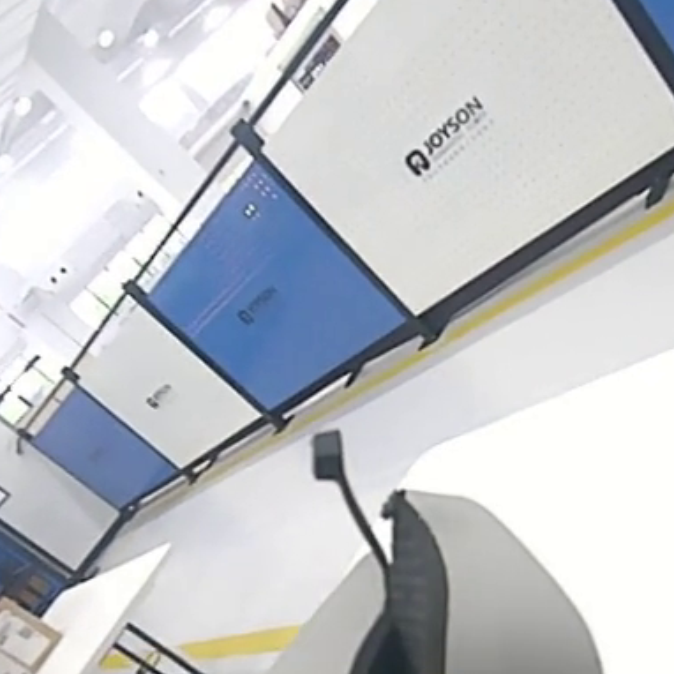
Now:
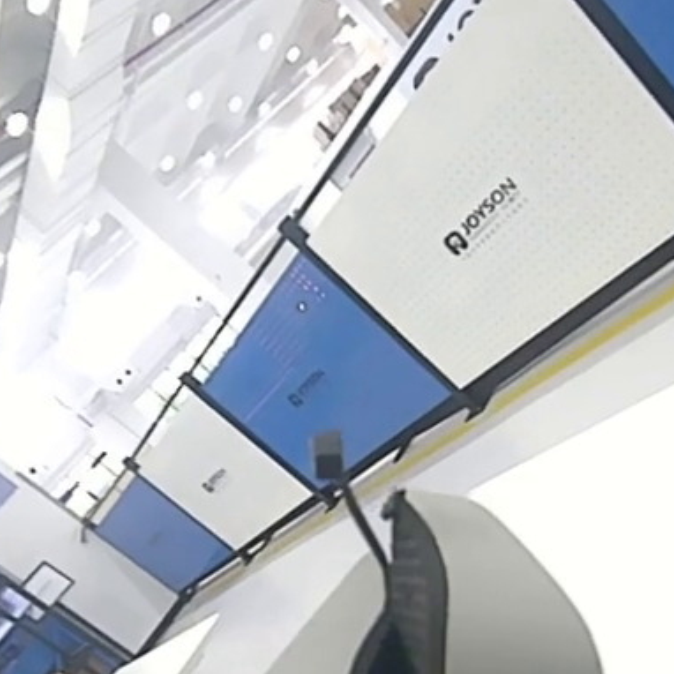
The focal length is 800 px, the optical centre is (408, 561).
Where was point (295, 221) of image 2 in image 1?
[250, 125]
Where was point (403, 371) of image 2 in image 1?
[357, 292]
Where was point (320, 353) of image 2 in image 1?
[272, 268]
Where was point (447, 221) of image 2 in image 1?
[409, 137]
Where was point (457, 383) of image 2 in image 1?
[412, 310]
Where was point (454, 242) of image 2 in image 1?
[416, 161]
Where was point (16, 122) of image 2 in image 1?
out of view
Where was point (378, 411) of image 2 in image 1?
[330, 333]
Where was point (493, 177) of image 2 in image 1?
[459, 94]
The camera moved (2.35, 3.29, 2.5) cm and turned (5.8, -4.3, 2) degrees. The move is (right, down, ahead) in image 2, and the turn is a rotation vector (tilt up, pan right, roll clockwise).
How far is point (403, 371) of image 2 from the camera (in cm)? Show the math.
In image 1: (357, 292)
Lens distortion: small
Corrected for the turn = (357, 292) rotated by (-5.8, 4.3, -2) degrees = (410, 381)
Disparity in y = 381 − 371 = 10 px
Pixels from centre = 381 − 561 = -180 px
Depth = (focal length × move down − pixels from centre × move ahead) ÷ disparity = (800 × 3.29 − (-180) × 2.5) ÷ 10 = (2632 − (-450)) ÷ 10 = 3082 ÷ 10 = 308.2 cm
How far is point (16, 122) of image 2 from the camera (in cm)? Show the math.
In image 1: out of view, so can't triangulate
Depth ≈ 732.8 cm
